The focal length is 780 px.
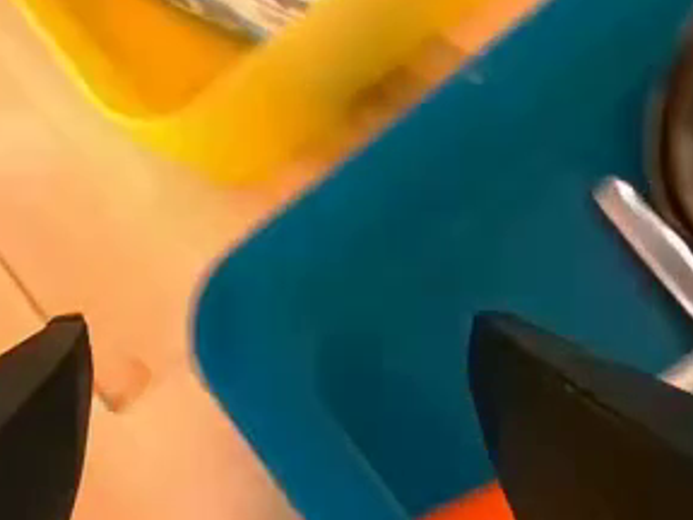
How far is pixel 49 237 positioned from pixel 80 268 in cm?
1.6

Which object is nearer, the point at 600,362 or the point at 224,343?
the point at 600,362

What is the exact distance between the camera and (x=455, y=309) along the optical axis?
0.212 m

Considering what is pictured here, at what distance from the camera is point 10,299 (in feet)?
0.760

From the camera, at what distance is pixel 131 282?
228mm

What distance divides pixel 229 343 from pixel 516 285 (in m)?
0.082

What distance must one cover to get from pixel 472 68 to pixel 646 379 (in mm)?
83

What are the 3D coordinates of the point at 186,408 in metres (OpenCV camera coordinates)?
(-0.045, 0.041, 0.217)

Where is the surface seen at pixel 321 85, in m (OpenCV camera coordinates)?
(-0.007, -0.045, 0.200)

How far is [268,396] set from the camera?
0.598ft

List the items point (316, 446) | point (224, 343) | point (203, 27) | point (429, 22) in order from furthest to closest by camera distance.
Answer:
1. point (203, 27)
2. point (429, 22)
3. point (316, 446)
4. point (224, 343)

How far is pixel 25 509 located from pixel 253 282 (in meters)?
0.097

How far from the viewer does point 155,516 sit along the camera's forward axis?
0.211 m

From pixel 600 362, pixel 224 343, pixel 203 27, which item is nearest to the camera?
pixel 600 362

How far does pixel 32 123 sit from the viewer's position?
24.6 centimetres

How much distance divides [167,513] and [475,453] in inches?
3.27

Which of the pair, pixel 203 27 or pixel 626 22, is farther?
pixel 203 27

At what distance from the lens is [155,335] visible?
22.3cm

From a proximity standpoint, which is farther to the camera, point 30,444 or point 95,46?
point 95,46

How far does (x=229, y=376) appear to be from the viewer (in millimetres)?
161

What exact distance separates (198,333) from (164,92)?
11.4 cm

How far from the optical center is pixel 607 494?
8.8 centimetres

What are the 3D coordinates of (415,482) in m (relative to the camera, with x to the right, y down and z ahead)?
(0.016, 0.056, 0.204)
